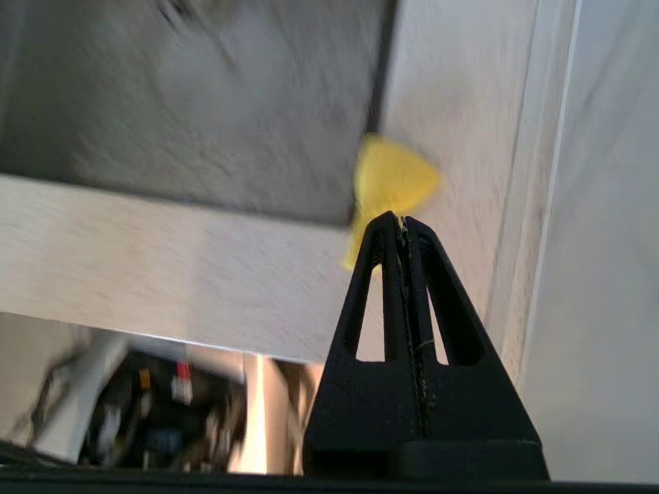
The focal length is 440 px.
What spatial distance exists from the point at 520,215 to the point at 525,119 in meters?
0.083

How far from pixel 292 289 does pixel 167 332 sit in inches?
4.20

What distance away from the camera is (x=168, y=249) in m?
0.370

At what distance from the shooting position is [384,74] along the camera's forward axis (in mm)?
384

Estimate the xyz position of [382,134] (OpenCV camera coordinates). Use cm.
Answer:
(4.6, -9.5, 37.0)

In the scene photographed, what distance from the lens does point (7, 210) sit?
38.6 cm

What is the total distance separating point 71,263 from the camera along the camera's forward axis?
1.239 ft

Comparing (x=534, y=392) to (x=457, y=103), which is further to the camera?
(x=457, y=103)

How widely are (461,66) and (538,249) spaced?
16.8cm

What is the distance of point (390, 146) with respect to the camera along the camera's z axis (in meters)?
0.351

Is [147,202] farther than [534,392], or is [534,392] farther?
[147,202]

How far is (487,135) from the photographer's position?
14.27 inches

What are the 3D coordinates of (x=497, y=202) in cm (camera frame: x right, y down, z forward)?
(13.9, -3.7, 35.7)

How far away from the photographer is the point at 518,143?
353 millimetres

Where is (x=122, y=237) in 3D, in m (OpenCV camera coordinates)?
(-0.169, -0.008, 0.375)

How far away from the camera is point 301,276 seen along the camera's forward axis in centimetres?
35.9

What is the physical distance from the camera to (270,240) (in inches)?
14.31

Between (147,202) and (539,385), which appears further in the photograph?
(147,202)

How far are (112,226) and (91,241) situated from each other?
0.021 metres

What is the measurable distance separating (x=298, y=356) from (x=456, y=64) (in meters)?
0.277

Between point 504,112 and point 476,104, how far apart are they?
0.080ft
